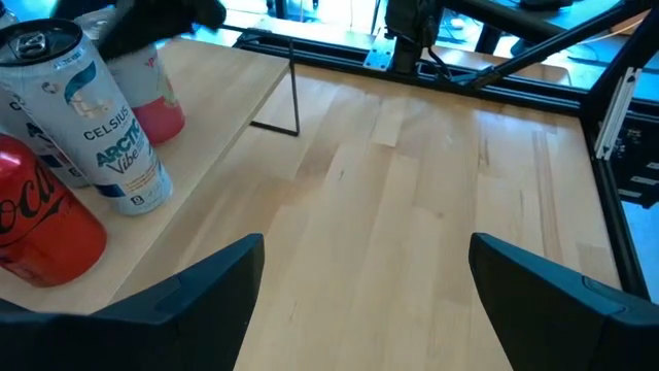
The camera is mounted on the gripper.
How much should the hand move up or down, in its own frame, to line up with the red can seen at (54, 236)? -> Down: 5.5 centimeters.
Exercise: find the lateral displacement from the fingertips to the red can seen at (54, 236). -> Left: 20.7 centimeters.
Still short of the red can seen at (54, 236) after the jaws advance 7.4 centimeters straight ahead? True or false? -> True.
